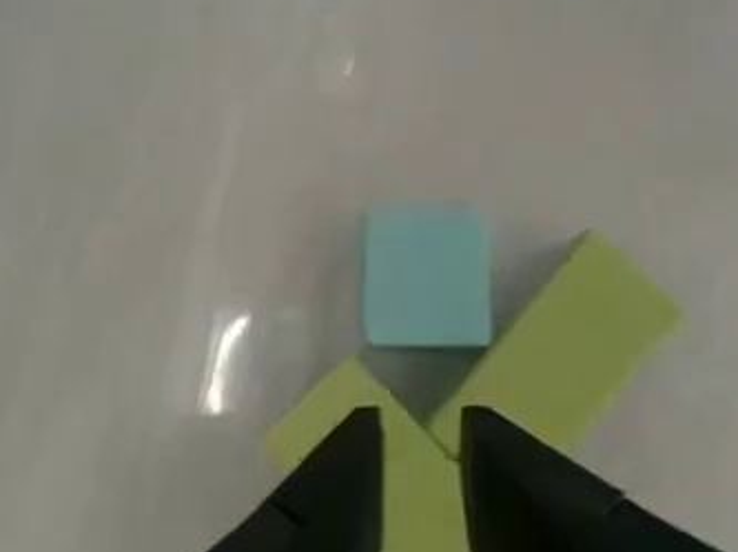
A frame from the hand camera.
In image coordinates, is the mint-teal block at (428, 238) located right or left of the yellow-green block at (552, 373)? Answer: left
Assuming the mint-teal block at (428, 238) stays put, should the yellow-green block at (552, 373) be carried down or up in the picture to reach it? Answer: up
